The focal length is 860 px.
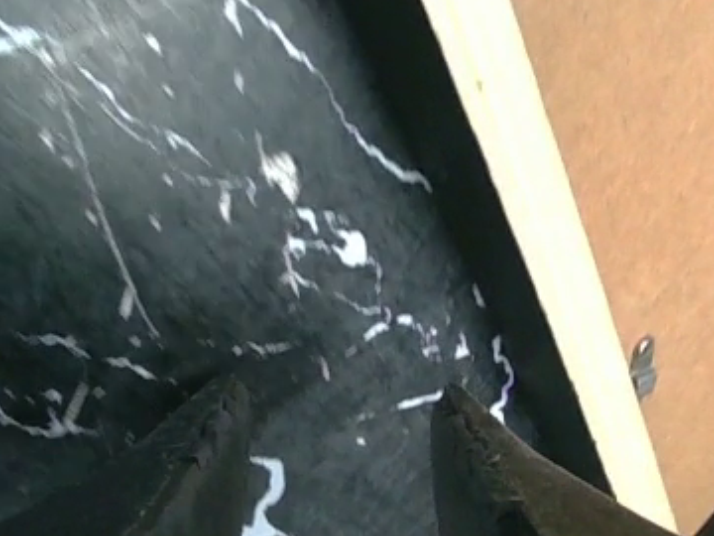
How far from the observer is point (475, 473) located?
9.9 cm

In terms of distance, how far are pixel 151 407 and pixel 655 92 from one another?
116 millimetres

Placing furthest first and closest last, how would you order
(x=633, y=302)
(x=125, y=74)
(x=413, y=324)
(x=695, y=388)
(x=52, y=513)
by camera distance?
(x=695, y=388)
(x=633, y=302)
(x=413, y=324)
(x=125, y=74)
(x=52, y=513)

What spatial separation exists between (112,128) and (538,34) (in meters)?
0.07

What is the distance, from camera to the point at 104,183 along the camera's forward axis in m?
0.12

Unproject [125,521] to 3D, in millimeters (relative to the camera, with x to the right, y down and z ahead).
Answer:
(-23, 25, 83)

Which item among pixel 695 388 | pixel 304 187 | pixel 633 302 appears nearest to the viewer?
pixel 304 187

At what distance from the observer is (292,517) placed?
0.17 metres

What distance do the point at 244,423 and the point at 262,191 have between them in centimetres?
4.0

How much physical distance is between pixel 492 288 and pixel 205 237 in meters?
0.06

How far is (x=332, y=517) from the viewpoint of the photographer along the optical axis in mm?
177

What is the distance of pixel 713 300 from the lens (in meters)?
0.22

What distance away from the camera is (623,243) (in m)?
0.19

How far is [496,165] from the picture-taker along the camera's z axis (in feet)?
0.46

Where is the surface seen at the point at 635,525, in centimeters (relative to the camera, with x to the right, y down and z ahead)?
(2.7, 2.5, 8.4)

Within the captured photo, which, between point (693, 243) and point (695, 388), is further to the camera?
point (695, 388)

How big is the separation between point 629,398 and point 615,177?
5.1cm

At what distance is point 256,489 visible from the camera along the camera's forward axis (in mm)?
161

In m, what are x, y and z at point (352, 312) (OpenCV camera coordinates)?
(-0.001, 0.008, 0.159)

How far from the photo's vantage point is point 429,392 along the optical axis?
181 millimetres

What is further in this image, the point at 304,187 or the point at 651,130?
the point at 651,130

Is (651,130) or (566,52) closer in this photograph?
(566,52)

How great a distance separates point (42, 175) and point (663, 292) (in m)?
0.15
